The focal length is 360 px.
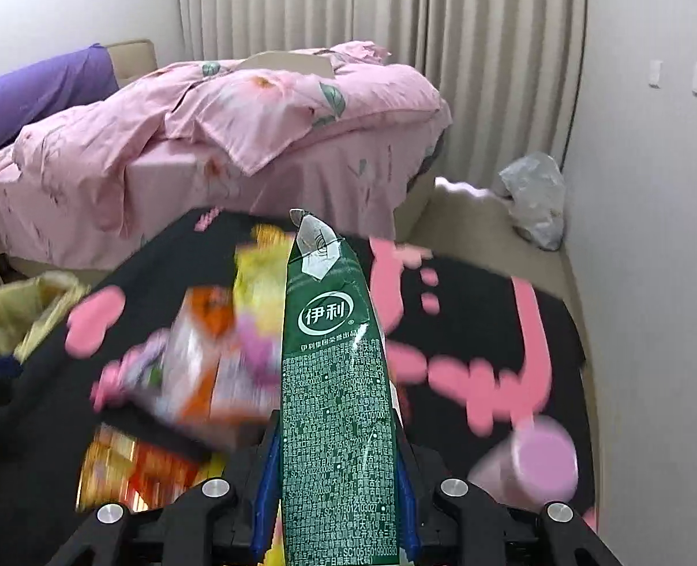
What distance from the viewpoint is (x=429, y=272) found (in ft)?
1.32

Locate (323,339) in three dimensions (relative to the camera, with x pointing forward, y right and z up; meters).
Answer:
(0.112, -0.008, -0.018)

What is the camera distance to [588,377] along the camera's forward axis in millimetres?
913

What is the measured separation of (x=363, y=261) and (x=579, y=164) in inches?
65.65

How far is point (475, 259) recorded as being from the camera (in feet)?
4.70

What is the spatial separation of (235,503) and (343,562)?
0.099ft

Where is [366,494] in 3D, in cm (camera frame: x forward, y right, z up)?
(7.8, 0.5, -5.2)

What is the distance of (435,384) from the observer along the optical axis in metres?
0.28

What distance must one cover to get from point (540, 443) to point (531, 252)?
156.4cm

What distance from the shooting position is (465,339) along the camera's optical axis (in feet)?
1.07

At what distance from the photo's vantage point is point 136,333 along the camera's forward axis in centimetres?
28.6

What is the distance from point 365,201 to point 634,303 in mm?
789

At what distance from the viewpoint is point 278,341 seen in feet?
0.71

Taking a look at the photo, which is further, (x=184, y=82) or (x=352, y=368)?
(x=184, y=82)

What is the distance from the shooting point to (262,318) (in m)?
0.23

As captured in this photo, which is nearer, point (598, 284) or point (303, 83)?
point (303, 83)

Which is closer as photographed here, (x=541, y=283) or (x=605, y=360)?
(x=605, y=360)

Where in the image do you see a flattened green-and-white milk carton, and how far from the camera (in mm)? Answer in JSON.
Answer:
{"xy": [335, 407], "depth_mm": 96}
